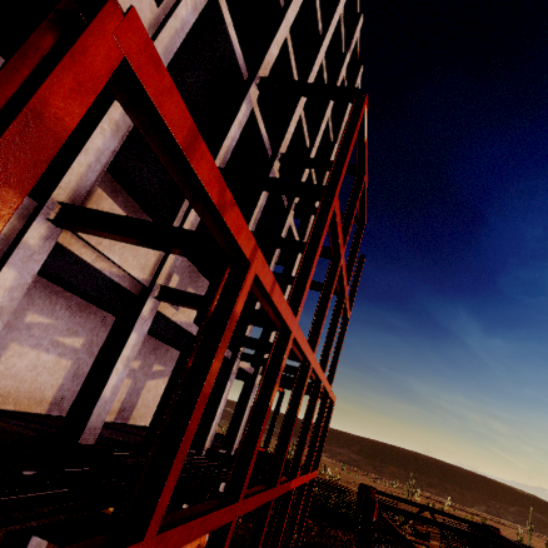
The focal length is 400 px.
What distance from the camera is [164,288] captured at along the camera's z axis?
444 inches

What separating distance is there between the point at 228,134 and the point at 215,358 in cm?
888

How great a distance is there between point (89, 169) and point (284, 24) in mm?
10684

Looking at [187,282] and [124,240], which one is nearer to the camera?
[124,240]

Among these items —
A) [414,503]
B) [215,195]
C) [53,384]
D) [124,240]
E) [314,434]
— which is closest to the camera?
[215,195]

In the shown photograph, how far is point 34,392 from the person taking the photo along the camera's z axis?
13.9 meters

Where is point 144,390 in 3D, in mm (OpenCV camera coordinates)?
(-5849, 5319, 19800)

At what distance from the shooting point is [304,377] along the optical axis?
13511 mm

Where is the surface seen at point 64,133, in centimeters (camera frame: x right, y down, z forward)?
(-134, -92, 272)

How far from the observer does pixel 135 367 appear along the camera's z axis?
61.3ft

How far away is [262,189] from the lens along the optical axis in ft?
39.5

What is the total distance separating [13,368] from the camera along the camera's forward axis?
12.9 metres

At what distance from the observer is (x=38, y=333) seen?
44.0 feet

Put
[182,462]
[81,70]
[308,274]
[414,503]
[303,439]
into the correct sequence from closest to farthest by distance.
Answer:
[81,70] → [182,462] → [414,503] → [308,274] → [303,439]

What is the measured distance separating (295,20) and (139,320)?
55.6ft

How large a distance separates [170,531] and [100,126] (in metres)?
6.98

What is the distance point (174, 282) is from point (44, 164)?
17.6 meters

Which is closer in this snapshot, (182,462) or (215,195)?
(215,195)

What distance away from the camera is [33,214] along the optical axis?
7.38 metres

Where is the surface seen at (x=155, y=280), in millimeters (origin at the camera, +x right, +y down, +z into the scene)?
(-3053, 129, 11081)

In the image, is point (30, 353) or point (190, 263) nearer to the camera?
point (30, 353)

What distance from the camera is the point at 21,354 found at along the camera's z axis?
42.9 feet

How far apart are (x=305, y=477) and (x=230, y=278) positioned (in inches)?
601
